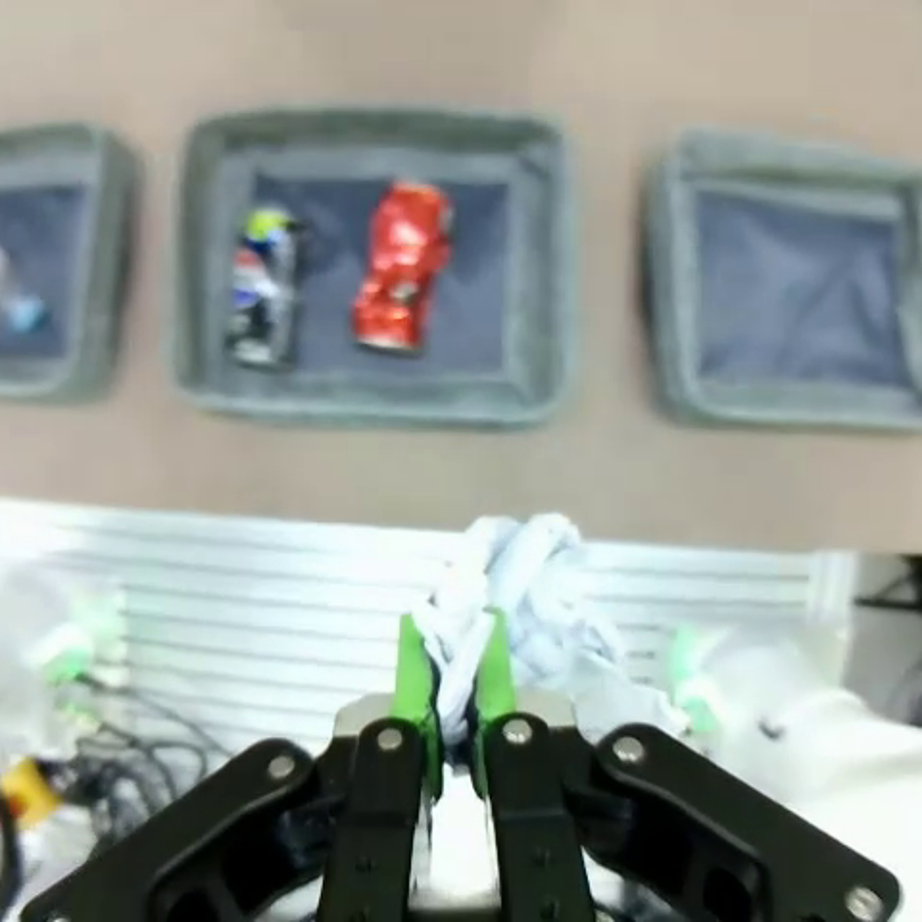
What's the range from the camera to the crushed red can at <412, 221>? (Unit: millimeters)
Looks like 493 millimeters.

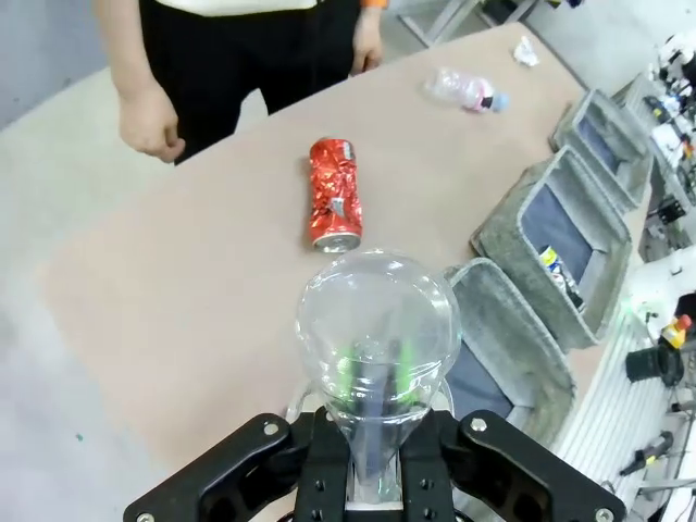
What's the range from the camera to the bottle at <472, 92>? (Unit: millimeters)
Looks like 576 millimeters.

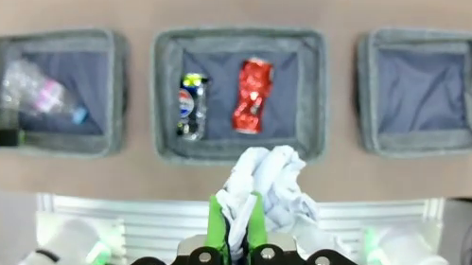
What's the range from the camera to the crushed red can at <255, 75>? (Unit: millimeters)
Looks like 572 millimeters.

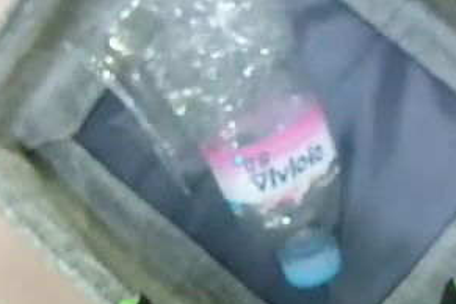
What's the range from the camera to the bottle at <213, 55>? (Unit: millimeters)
Looks like 254 millimeters.

